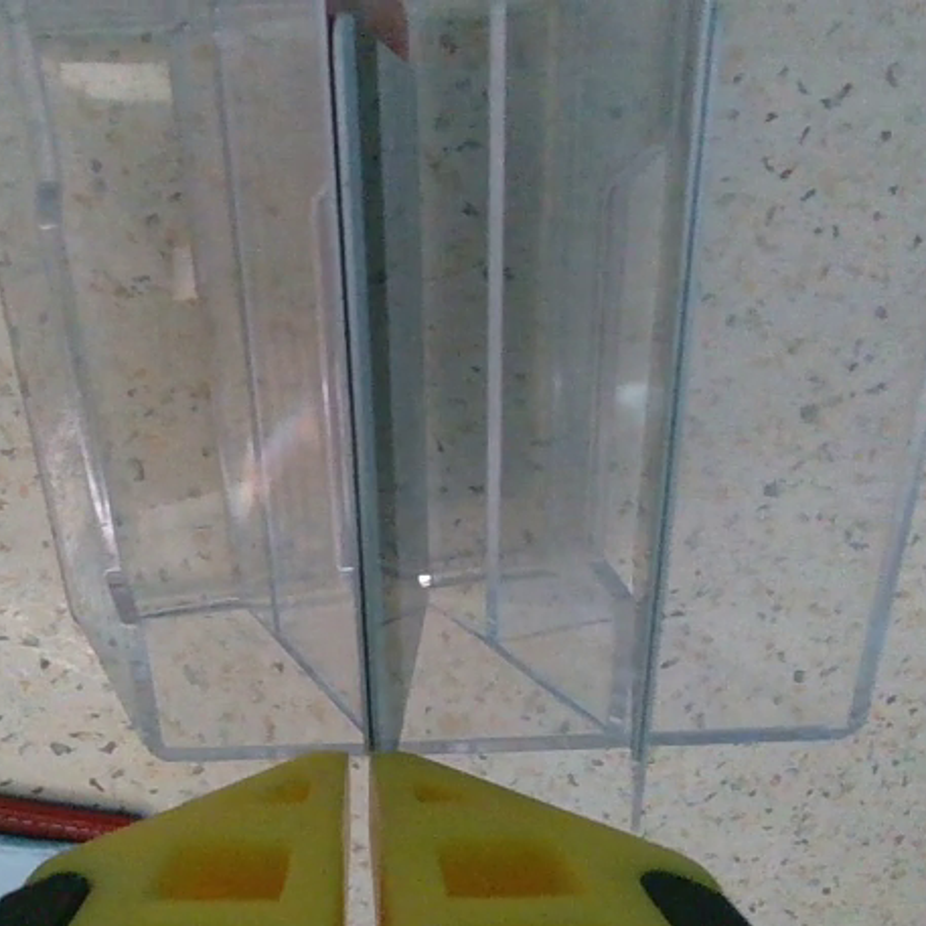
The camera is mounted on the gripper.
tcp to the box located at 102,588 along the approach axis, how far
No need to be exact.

6 centimetres along the approach axis.

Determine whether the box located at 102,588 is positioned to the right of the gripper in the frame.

no

